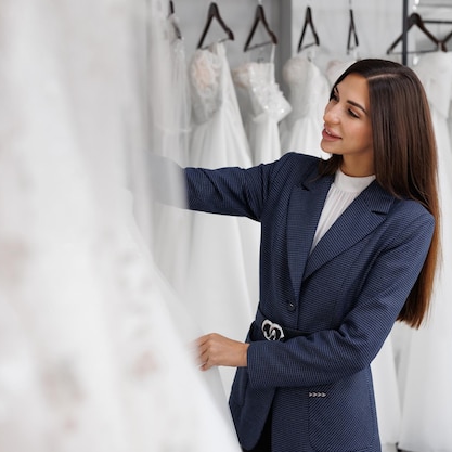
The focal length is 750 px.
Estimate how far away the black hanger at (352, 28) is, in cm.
248.4
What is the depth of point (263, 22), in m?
2.418
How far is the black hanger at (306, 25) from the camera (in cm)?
240.6
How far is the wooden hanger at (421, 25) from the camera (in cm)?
249.8
